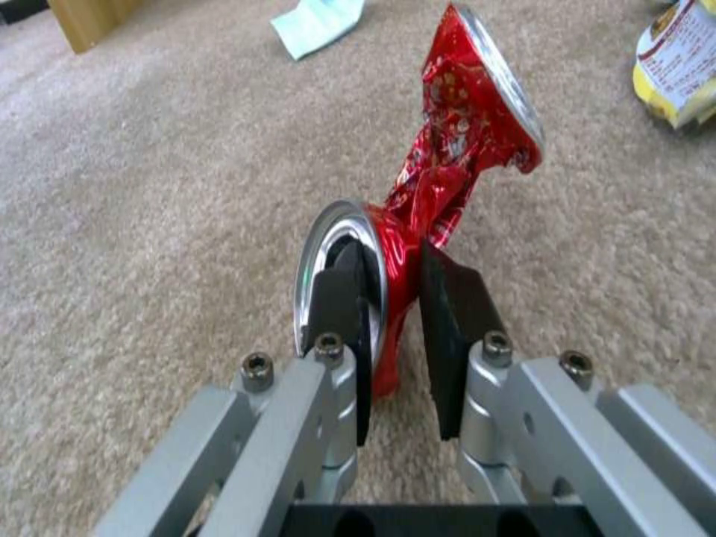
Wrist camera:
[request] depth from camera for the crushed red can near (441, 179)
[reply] roughly 12.8 centimetres
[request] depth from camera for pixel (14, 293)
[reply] roughly 23.5 centimetres
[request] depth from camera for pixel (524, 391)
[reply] roughly 6.9 centimetres
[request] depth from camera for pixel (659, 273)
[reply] roughly 14.6 centimetres
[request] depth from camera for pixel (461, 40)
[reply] roughly 11.8 centimetres
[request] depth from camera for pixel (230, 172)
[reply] roughly 26.8 centimetres
